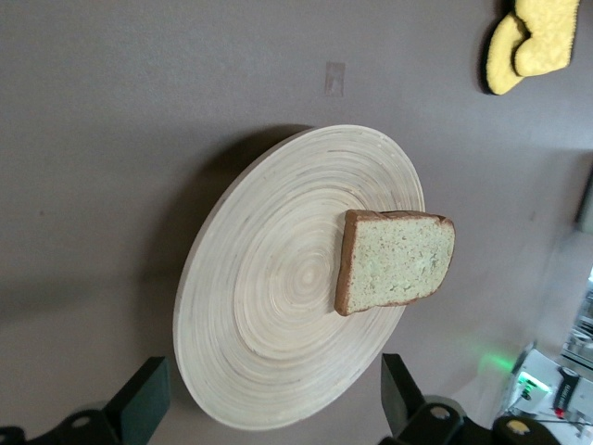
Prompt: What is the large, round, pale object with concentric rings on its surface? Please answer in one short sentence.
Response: It is a plate.

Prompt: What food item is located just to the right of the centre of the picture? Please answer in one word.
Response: Bread

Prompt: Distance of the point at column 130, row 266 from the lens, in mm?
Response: 258

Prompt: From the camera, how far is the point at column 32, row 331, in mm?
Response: 229

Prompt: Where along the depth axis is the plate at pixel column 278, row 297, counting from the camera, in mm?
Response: 346

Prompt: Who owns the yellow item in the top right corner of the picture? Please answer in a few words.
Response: The photo cannot show that.

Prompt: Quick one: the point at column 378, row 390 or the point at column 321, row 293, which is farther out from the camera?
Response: point at column 378, row 390

